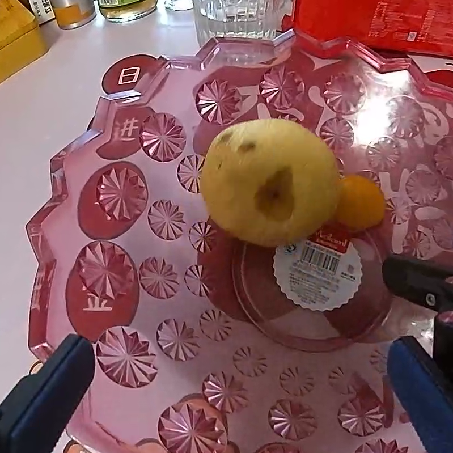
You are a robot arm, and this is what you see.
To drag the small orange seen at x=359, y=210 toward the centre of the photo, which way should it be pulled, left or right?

Left

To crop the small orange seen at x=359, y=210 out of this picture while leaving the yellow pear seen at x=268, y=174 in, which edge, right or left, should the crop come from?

Right

